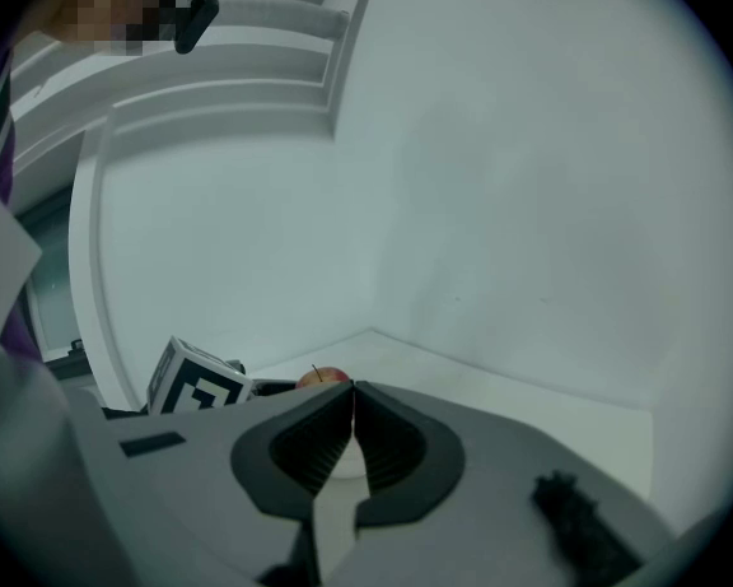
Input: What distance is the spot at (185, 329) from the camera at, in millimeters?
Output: about 446 mm
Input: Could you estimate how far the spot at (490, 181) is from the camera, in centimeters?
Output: about 27.5 cm
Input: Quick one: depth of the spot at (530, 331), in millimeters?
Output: about 286 mm
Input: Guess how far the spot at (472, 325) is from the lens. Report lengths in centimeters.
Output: about 39.2 cm
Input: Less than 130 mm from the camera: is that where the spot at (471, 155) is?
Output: no
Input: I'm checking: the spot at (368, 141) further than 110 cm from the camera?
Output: no
